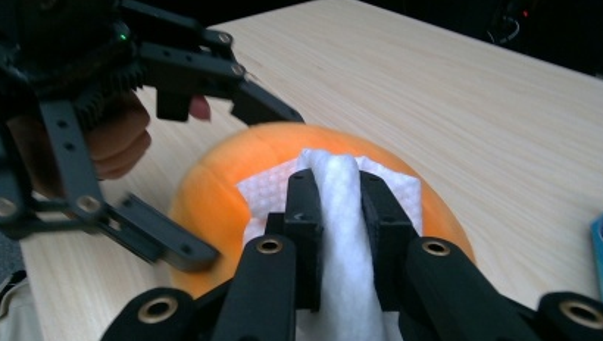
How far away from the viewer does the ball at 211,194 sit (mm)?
Around 119 mm.
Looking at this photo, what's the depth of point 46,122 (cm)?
Around 11.6 cm.
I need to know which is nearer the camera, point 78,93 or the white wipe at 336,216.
The white wipe at 336,216.
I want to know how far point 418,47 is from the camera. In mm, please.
Around 470 mm.
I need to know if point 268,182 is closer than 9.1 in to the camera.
Yes.
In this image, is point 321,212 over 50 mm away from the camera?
Yes.
